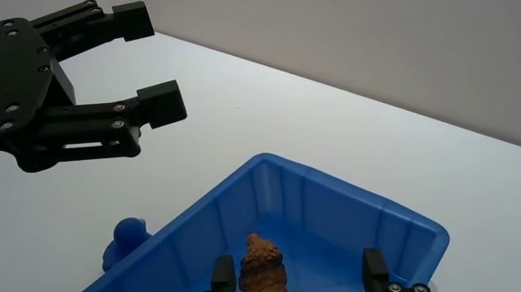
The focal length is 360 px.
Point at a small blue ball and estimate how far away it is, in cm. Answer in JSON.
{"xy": [128, 231], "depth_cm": 31.0}
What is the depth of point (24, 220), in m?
0.385
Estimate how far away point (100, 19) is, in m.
0.203
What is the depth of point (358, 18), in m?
0.498
